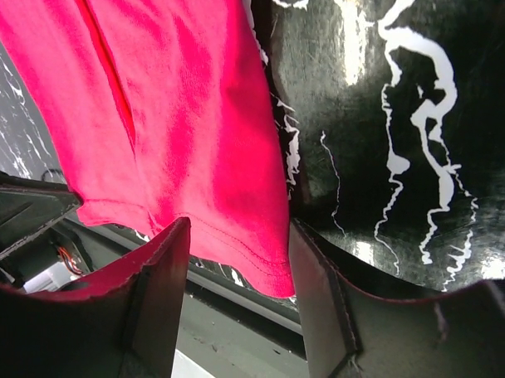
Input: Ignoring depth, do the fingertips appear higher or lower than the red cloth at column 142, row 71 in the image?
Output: Lower
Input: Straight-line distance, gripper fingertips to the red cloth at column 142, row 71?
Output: About 8.8 centimeters
